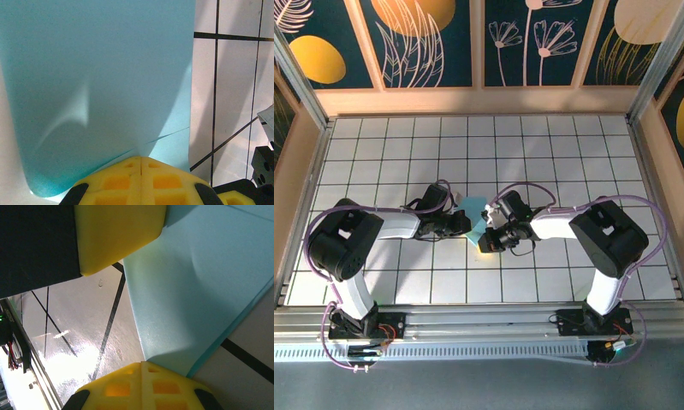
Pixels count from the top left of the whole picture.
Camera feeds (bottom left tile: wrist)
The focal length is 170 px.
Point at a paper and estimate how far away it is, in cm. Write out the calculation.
Pixel: (192, 290)
Opposite edges: (128, 291), (266, 291)
Size in pixels = 266 - 128 = 138 px
Actual size ≈ 6.0 cm
Depth = focal length · actual size / size in pixels = 170 · 6.0 / 138 = 7.4 cm
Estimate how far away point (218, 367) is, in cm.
6.6
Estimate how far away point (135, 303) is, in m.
0.091
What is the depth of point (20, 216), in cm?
4.3
